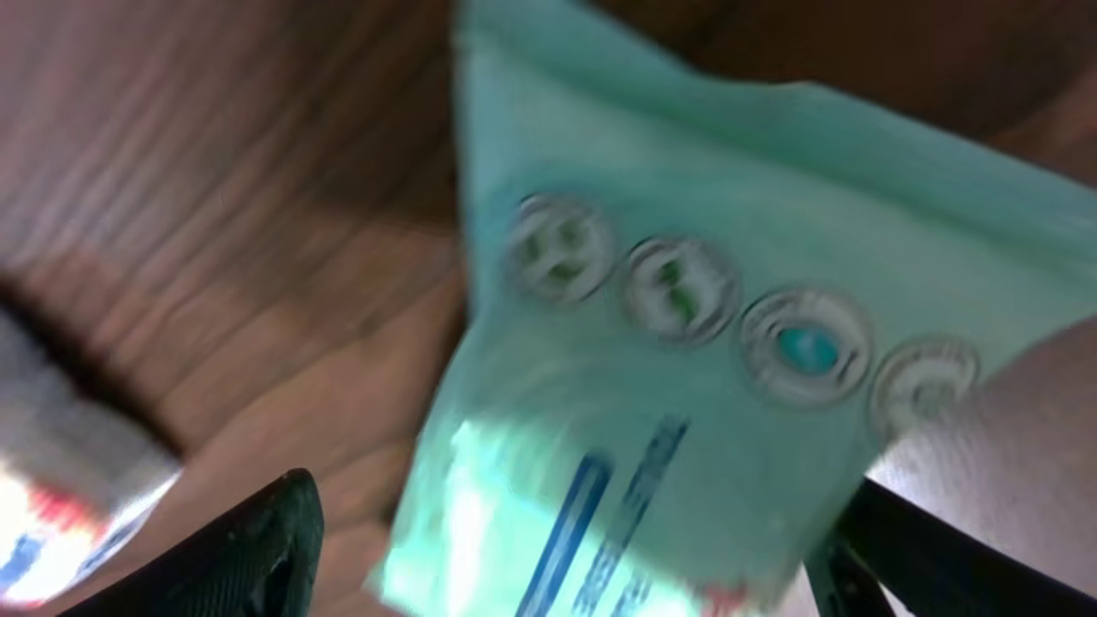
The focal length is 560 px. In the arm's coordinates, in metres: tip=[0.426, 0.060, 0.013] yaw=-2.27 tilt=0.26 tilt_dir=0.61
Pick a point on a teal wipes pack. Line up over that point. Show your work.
Teal wipes pack: pixel (767, 264)
Spot straight below the gripper: (569, 439)
Gap right in the image ≈ 0.030 m
Gap up in the image ≈ 0.045 m
Image right, in the arm's axes = (cos(yaw), sin(yaw)) = (cos(-2.27), sin(-2.27)) = (-0.644, -0.765)
Image up, in the arm's axes = (-sin(yaw), cos(yaw)) = (0.765, -0.644)
Move = gap right · image right + gap up · image up = 0.030 · (-0.644, -0.765) + 0.045 · (0.765, -0.644) = (0.015, -0.052) m
Goal = tip + move = (0.426, 0.060) + (0.015, -0.052) = (0.441, 0.008) m
Length of the move = √(0.015² + (-0.052)²) = 0.054 m
Lined up already (within 0.02 m)? 0.054 ≥ 0.02, so no
